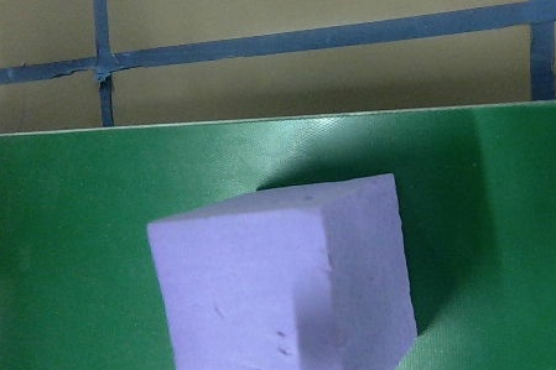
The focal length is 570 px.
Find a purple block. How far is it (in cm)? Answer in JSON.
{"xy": [287, 307], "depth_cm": 16.1}
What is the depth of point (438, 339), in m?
0.205
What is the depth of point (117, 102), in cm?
33.7
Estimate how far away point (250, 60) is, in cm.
30.1
